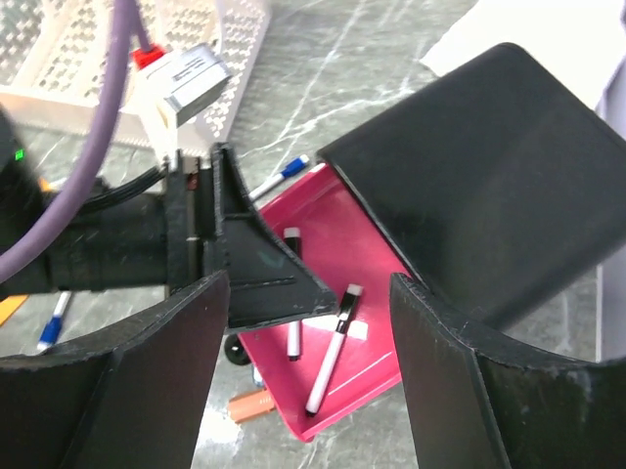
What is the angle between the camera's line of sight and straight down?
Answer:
18°
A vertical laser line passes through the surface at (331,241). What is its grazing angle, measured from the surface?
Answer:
77°
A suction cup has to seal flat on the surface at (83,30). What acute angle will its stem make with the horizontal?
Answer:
89°
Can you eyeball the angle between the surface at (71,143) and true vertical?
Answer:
90°
